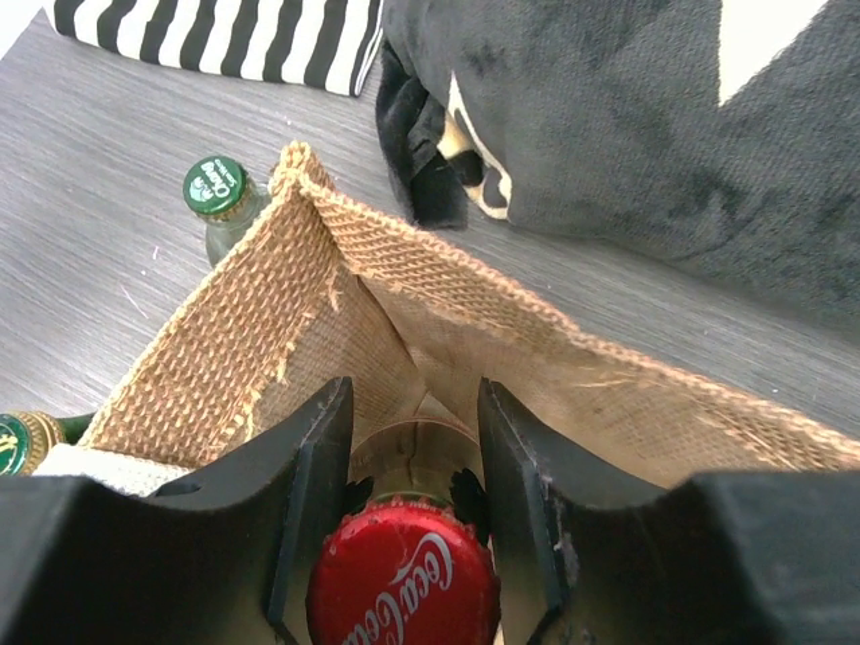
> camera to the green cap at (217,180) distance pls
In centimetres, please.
21.3 cm
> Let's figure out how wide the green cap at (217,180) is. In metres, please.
0.026 m
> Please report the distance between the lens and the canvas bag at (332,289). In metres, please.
0.130 m
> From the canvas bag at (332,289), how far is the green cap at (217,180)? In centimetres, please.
11.5 cm
